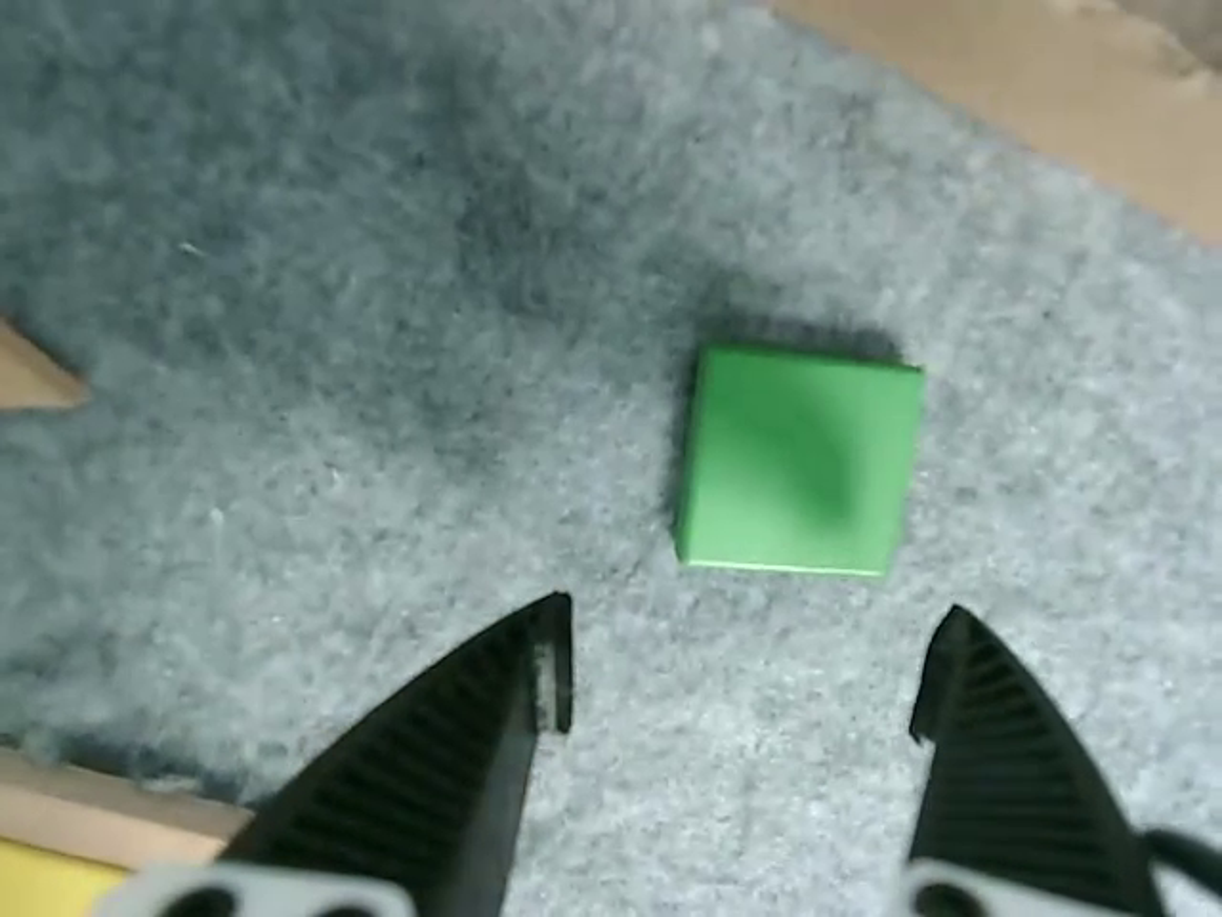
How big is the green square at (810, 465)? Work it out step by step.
Physical size: about 3.9 cm
Endpoints: (682, 450), (911, 478)
Size in the image = sqrt((911 - 682)^2 + (478 - 450)^2) = 231 px
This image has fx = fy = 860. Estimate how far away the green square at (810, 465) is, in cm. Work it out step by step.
Distance = focal length * physical size / size in the image = 860 * 3.9 / 231 = 14.5 cm
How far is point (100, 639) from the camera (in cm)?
14.3
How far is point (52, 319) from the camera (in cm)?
13.1
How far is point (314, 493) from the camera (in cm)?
14.0
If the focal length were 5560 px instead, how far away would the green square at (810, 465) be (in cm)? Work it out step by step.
Distance = focal length * physical size / size in the image = 5560 * 3.9 / 231 = 93.9 cm
